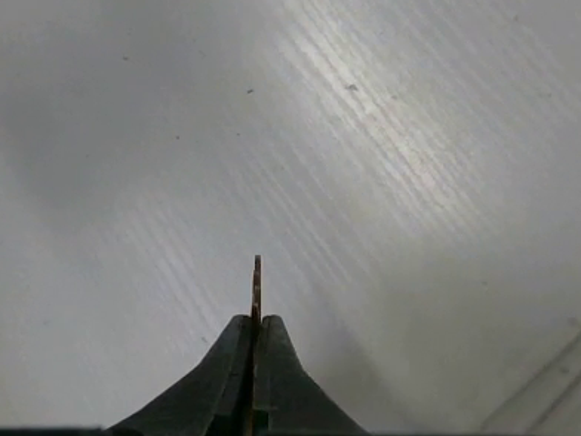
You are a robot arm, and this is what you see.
the spot at pixel (83, 68) depth estimate - 23.2 cm.
the spot at pixel (323, 149) → the spot at pixel (28, 61) length - 13.0 cm.
front-most of the spot at pixel (28, 61), the spot at pixel (323, 149) - The spot at pixel (323, 149).
spatial distance the spot at pixel (332, 346) to the spot at pixel (8, 154) - 15.5 cm.
viewer distance to the spot at pixel (332, 346) - 19.9 cm.
farther from lens, the spot at pixel (429, 39) or the spot at pixel (9, 313) - The spot at pixel (9, 313).
the spot at pixel (8, 154) depth (from camera) - 24.0 cm.
